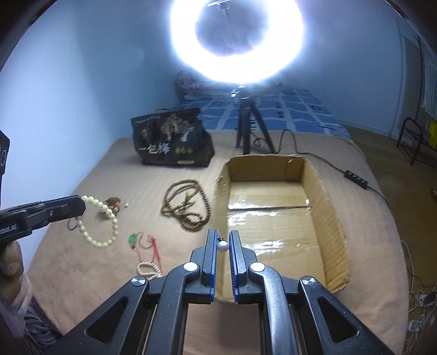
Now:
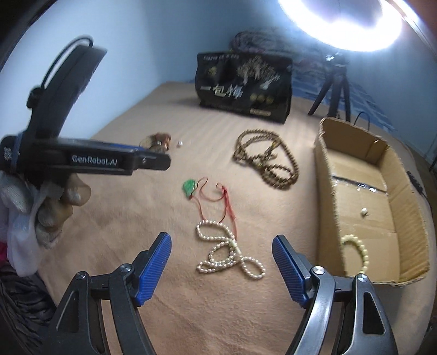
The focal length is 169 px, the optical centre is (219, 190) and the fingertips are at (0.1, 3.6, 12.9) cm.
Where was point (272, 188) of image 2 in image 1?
[187, 231]
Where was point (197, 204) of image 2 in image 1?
[137, 252]
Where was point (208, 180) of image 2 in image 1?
[143, 233]
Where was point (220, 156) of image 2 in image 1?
[153, 211]
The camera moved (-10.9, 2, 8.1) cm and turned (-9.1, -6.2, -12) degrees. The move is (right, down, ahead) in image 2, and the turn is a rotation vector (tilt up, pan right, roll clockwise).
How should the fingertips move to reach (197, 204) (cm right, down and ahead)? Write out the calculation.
Match in image 1: (137, 252)
Lens distortion: too large to triangulate
Estimated depth ≈ 22.1 cm
Right of the camera = (x - centre x) × depth / focal length = (197 - 219) × 22.1 / 169 = -2.9 cm
Down from the camera = (y - centre y) × depth / focal length = (204 - 190) × 22.1 / 169 = 1.8 cm
Offset = (right, down, depth) - fingertips = (-2.9, 1.8, 22.1) - (0.1, 3.6, 12.9) = (-3.0, -1.8, 9.2) cm
Would closing now pinch that exact spot? no
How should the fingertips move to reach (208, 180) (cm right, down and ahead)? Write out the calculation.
Match in image 1: (143, 233)
Lens distortion: too large to triangulate
Estimated depth ≈ 24.6 cm
Right of the camera = (x - centre x) × depth / focal length = (208 - 219) × 24.6 / 169 = -1.6 cm
Down from the camera = (y - centre y) × depth / focal length = (180 - 190) × 24.6 / 169 = -1.5 cm
Offset = (right, down, depth) - fingertips = (-1.6, -1.5, 24.6) - (0.1, 3.6, 12.9) = (-1.7, -5.1, 11.7) cm
Would closing now pinch that exact spot? no
